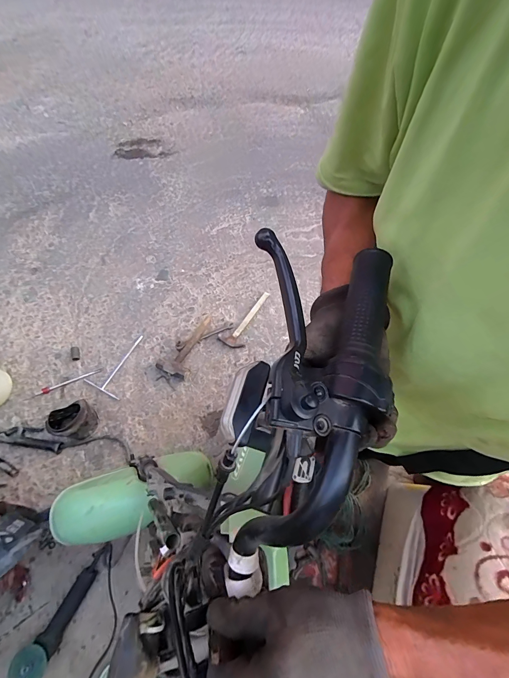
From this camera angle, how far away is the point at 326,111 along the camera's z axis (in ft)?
7.189

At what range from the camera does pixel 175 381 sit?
1324 mm

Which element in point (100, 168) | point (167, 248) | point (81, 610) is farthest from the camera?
point (100, 168)

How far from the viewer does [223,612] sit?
251 mm

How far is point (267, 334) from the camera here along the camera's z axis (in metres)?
1.431

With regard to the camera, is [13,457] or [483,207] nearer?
[483,207]

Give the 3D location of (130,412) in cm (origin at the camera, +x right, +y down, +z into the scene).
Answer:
(-51.1, 30.3, 128.4)

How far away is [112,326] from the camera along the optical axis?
142.6cm

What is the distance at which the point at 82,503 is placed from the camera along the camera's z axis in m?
0.745

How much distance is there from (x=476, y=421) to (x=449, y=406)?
0.079 feet

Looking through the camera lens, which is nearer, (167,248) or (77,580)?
(77,580)

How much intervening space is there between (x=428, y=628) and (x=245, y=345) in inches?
47.50

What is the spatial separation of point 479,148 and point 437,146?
3.1 cm

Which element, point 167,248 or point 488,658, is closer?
point 488,658

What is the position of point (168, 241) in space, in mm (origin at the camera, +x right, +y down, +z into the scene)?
(-450, -508, 1620)

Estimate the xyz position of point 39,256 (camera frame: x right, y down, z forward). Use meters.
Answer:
(-1.092, -0.418, 1.580)

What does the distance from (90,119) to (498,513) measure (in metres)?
2.726

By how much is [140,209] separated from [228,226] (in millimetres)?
506

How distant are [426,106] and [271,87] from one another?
8.865ft

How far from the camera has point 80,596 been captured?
3.413 feet

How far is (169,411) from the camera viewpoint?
1.291 meters

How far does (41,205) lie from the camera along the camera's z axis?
171.7cm

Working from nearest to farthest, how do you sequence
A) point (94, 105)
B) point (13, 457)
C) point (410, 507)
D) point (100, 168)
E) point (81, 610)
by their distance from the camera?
point (410, 507)
point (81, 610)
point (13, 457)
point (100, 168)
point (94, 105)
